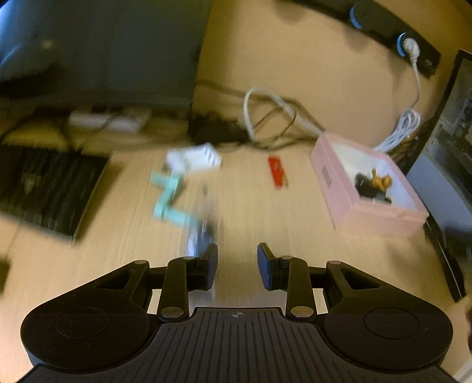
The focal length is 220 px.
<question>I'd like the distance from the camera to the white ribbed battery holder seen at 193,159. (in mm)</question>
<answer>348</answer>
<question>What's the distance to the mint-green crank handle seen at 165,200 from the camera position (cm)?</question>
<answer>26.5</answer>
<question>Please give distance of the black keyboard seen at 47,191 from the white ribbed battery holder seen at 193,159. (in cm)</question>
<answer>23.0</answer>
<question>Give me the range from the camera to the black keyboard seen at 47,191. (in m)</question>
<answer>0.207</answer>
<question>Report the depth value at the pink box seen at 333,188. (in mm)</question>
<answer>341</answer>
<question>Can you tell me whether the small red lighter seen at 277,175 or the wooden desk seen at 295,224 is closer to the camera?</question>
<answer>wooden desk</answer>
